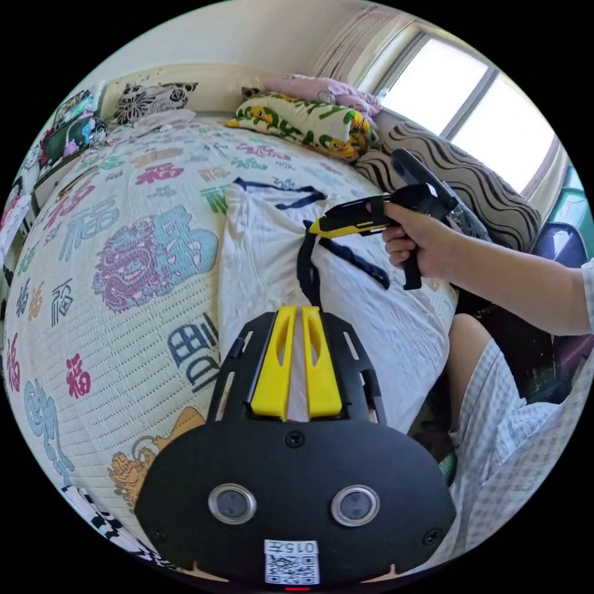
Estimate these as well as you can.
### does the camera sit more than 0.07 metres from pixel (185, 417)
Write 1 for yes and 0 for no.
1

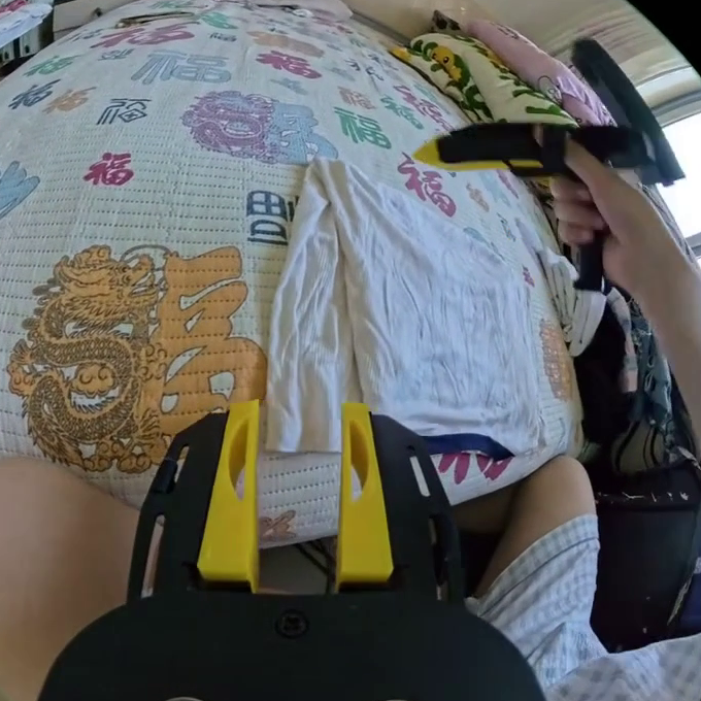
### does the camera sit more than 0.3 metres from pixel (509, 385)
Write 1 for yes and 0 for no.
1

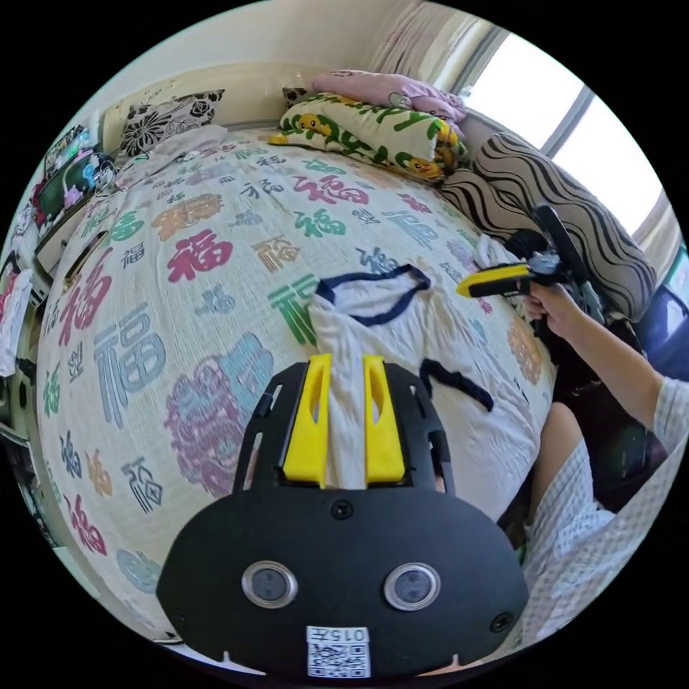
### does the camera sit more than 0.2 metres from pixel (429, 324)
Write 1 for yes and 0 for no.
1

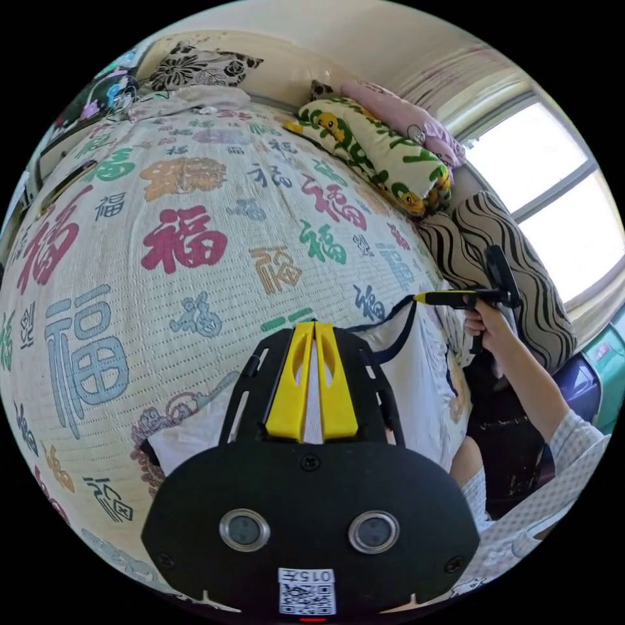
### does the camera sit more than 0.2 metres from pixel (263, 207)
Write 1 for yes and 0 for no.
1

